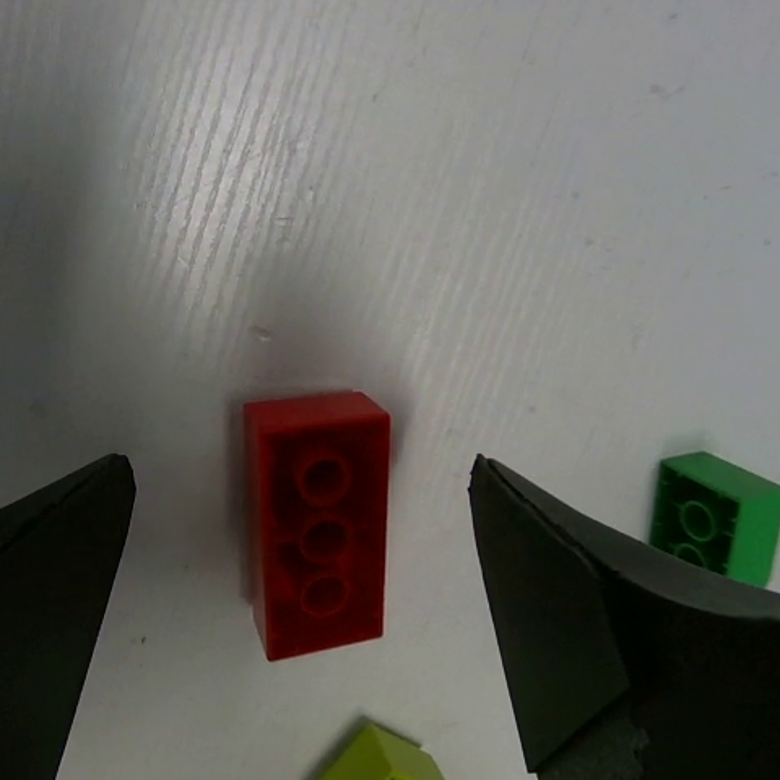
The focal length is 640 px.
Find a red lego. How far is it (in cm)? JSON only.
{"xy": [317, 447], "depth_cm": 14.6}
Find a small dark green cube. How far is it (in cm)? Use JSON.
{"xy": [719, 515], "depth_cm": 19.7}
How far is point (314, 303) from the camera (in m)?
0.158
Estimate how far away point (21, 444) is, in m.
0.147
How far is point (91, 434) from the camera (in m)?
0.151
